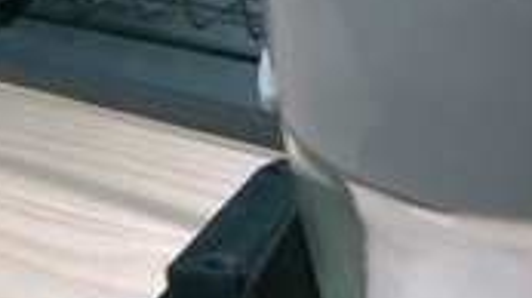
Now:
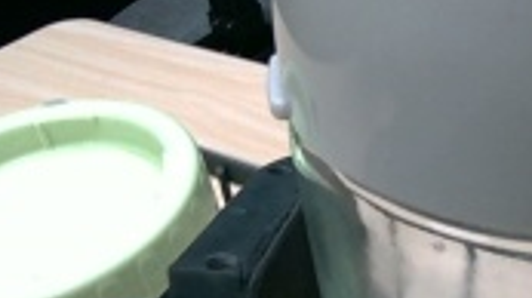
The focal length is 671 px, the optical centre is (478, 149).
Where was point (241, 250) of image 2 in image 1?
on the gripper
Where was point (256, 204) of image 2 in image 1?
on the gripper
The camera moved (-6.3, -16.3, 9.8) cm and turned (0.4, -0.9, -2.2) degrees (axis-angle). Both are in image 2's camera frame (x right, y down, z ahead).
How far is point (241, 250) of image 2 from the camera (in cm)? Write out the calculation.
Same point in image 1: it moves with the camera, so can't triangulate
Estimated depth ≈ 7.0 cm
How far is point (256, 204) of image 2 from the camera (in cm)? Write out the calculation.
Same point in image 1: it moves with the camera, so can't triangulate
Estimated depth ≈ 8.1 cm
